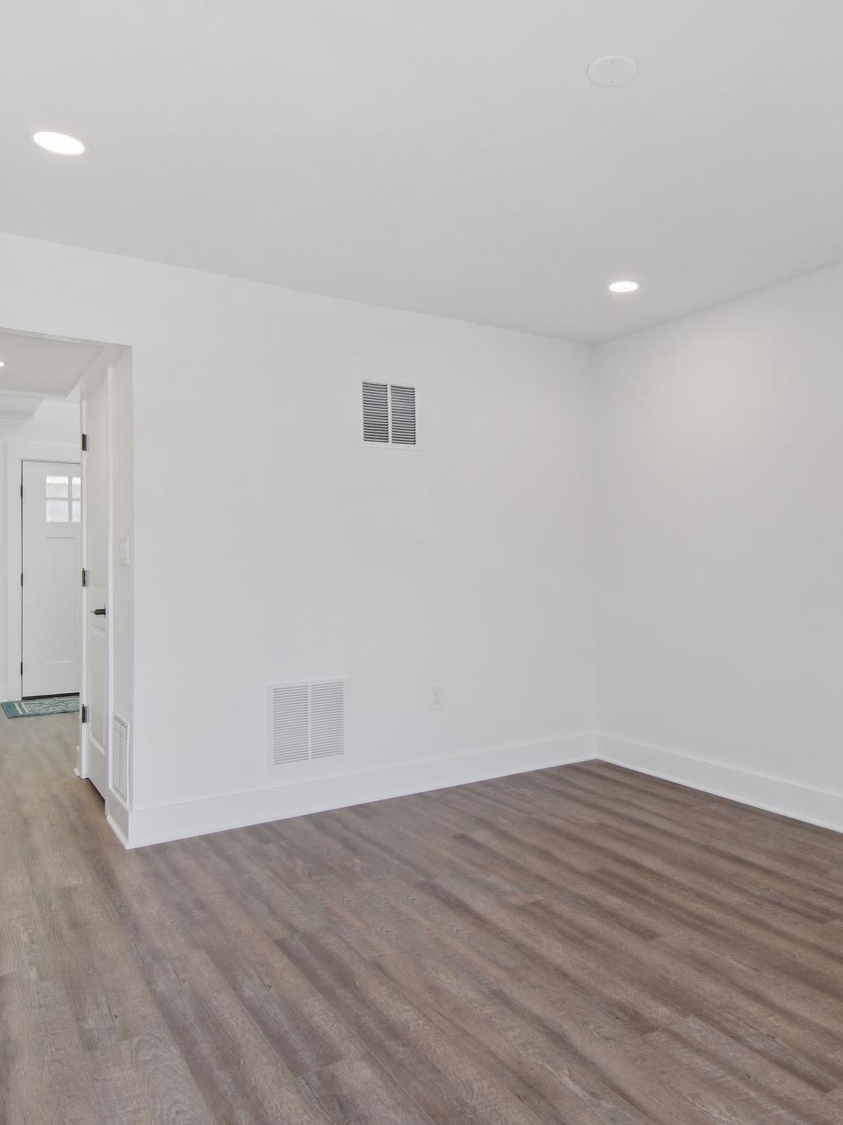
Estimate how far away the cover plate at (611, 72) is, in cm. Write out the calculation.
Edges: (587, 70), (637, 70)
Actual span ≈ 13.3 cm
Span in the image = 637 − 587 = 50 px
Focal length ≈ 800 px
Distance = focal length × actual span ÷ span in the image = 800 × 13.3 ÷ 50 = 212.8 cm
